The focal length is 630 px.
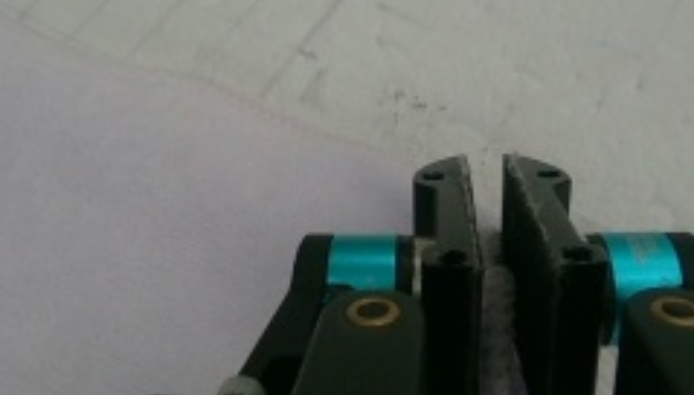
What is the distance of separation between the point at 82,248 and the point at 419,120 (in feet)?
0.256

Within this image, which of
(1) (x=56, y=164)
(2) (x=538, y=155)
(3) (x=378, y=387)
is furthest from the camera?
(1) (x=56, y=164)

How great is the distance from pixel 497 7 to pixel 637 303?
0.103 meters

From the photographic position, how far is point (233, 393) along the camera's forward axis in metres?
0.066

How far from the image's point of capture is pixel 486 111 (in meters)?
0.139

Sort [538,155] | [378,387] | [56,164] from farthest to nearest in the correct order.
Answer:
[56,164], [538,155], [378,387]

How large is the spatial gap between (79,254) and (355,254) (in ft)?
0.265

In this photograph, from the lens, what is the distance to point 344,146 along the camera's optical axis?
14.2 cm

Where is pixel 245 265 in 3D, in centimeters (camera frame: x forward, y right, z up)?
(13.3, -2.0, -1.4)

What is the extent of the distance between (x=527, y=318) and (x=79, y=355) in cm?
9.2

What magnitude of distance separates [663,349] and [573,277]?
0.048ft

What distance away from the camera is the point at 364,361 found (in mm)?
62

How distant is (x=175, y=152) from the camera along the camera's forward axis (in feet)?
0.492

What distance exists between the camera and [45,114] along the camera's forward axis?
0.534ft

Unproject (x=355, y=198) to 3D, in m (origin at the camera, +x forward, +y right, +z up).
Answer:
(0.135, 0.002, 0.000)

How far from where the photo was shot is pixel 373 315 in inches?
2.84

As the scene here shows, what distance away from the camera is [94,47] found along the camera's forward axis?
170 mm

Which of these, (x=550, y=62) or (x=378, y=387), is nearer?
(x=378, y=387)

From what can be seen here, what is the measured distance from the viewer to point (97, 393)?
0.417ft

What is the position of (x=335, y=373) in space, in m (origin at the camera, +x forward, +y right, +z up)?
(0.061, -0.001, -0.017)

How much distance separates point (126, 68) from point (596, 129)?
115 mm

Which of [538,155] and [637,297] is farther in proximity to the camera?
[538,155]
